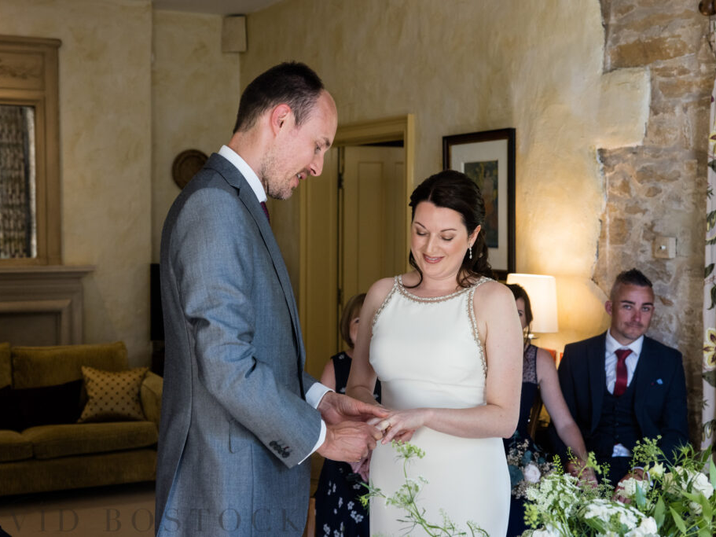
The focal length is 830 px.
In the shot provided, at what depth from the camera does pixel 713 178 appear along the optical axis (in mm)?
3607

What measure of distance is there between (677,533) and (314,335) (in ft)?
19.6

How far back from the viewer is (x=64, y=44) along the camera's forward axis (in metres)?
7.09

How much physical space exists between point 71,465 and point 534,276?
3431 millimetres

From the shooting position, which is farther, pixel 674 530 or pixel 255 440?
pixel 255 440

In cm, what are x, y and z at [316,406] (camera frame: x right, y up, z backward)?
(-12, -39, -232)

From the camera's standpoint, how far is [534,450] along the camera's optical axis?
3849 mm

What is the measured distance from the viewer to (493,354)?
2459 mm

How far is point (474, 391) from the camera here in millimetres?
2529

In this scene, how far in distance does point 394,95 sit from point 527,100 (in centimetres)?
140

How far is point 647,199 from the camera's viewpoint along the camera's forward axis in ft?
13.3

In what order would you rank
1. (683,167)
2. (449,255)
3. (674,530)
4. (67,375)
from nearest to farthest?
(674,530)
(449,255)
(683,167)
(67,375)

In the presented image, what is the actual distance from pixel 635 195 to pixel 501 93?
3.94 feet

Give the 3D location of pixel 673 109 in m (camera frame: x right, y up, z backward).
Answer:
(1.47, 0.74, -3.90)

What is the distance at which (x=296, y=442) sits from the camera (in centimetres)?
191

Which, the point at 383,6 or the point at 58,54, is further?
the point at 58,54

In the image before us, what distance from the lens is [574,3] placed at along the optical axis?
4414mm

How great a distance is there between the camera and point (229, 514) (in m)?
1.96

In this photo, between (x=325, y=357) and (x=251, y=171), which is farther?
(x=325, y=357)

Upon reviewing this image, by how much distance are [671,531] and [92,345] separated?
575 centimetres

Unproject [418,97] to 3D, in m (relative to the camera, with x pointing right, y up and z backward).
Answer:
(0.41, 1.17, -5.67)

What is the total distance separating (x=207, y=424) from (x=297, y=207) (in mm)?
5318

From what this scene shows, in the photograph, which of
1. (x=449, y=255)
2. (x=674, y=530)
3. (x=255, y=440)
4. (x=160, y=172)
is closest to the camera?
(x=674, y=530)
